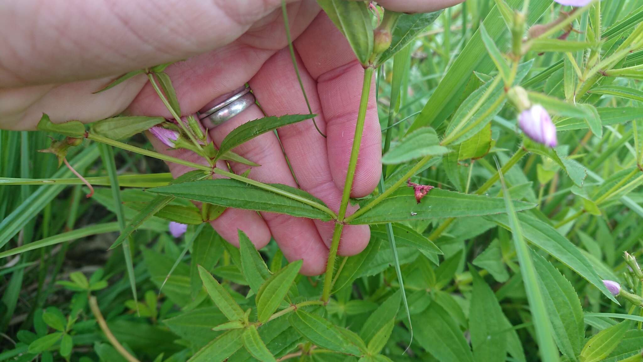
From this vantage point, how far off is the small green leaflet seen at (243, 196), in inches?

7.4 in

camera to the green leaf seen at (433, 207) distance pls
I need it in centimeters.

17.4 cm

